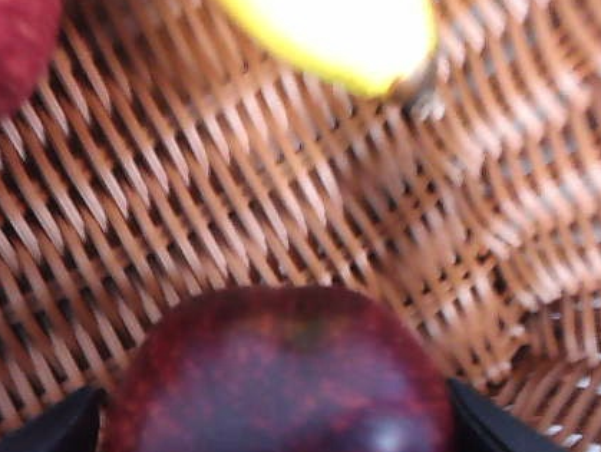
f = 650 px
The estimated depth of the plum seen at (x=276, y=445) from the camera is 9.0 cm.
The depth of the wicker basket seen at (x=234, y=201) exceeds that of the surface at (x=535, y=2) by 2.9 cm.
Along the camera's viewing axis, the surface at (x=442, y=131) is 15.1 cm out.
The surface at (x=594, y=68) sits 12.0 cm from the camera.
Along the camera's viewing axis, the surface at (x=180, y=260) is 15.0 cm out.
